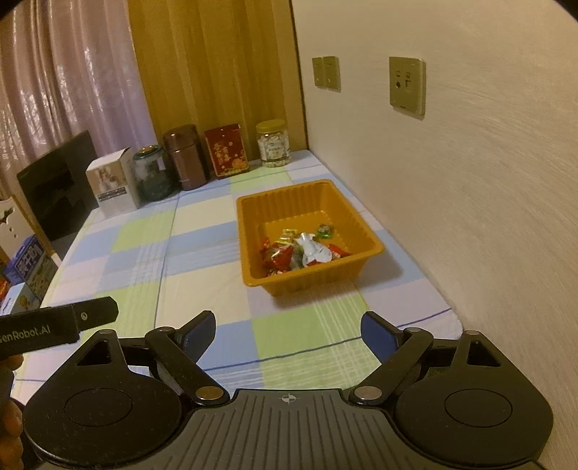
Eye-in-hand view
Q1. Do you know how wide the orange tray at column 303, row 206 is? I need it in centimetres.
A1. approximately 21.4 cm

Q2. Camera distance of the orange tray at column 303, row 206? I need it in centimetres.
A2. approximately 59.4 cm

